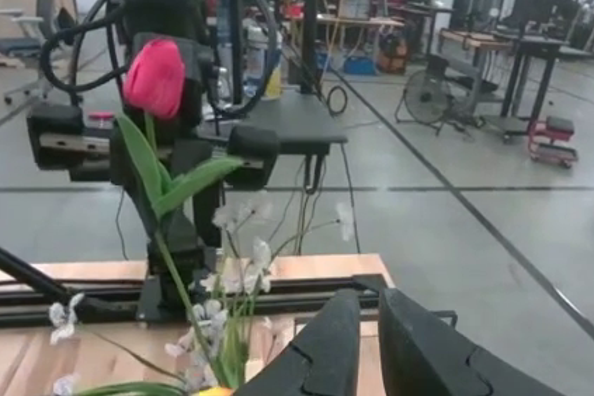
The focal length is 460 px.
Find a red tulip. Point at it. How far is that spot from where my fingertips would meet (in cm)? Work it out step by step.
Where the fingertips would meet: at (368, 304), depth ≈ 10.9 cm
Red tulip: at (156, 76), depth ≈ 28.5 cm
Ahead = object depth - fingertip depth = 28.5 - 10.9 = 17.6 cm
Right of the fingertips ≈ -11.6 cm
Down from the fingertips ≈ -11.3 cm
Distance = √(ahead² + right² + down²) = √(17.6² + (-11.6)² + (-11.3)²) = 23.9 cm
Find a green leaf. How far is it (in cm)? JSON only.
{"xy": [212, 170], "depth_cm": 34.4}
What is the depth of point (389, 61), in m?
5.575
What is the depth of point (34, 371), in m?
0.648
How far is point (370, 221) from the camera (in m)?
2.901
